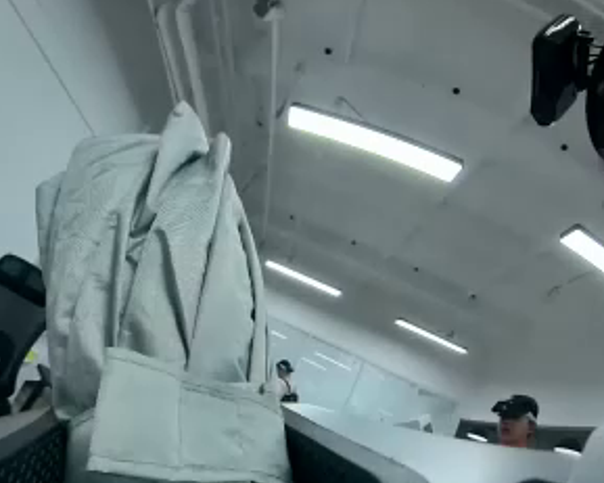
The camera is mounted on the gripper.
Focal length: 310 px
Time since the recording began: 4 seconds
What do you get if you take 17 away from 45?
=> Taking 17 away from 45 leaves 28.
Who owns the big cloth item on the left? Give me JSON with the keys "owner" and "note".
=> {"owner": null, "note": "The photo can't show who owns it."}
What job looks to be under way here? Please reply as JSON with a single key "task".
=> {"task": "handling or folding a piece of light grey fabric"}
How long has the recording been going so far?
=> 4 seconds
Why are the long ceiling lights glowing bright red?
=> They're glowing white, not red.
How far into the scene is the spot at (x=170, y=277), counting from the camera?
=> 9 centimeters
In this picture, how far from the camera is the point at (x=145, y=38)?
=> 190 centimeters
